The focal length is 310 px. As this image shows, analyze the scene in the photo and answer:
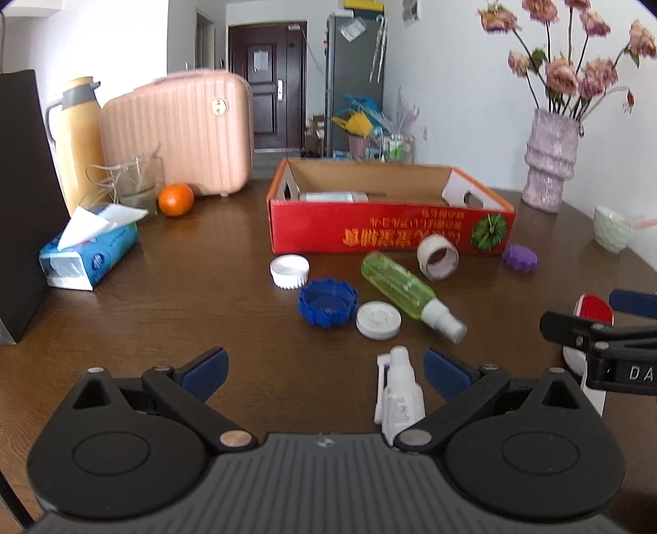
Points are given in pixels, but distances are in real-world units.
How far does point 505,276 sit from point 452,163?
1.365 metres

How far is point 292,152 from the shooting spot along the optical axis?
4365mm

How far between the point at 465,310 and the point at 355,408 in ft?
0.541

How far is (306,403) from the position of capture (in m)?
0.207

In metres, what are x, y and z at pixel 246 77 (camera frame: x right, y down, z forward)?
(-1.200, -2.958, 3.844)

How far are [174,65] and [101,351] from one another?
297.9 centimetres

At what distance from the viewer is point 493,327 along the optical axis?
27.3 cm

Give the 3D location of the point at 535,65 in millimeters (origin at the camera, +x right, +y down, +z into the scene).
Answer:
(423, -422, 401)

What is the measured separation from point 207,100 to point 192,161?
119 mm

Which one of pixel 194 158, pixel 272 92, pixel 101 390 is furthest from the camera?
pixel 272 92

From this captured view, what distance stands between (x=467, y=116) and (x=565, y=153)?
0.933m

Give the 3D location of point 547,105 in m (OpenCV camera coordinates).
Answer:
(0.739, -0.564, 0.713)

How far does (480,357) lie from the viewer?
24.1cm

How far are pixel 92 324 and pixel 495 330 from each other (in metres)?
0.419

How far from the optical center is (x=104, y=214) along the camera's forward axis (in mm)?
357

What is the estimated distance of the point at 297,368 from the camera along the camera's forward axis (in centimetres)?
23.4

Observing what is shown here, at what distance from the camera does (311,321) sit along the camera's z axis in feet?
0.875

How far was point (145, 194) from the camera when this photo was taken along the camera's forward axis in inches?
17.86

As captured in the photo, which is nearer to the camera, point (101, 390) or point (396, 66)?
point (101, 390)

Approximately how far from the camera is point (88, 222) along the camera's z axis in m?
0.282

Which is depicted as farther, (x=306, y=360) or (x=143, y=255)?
(x=143, y=255)

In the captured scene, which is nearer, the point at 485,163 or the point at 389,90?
the point at 485,163

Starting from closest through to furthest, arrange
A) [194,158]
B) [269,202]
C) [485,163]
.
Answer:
[269,202] → [194,158] → [485,163]
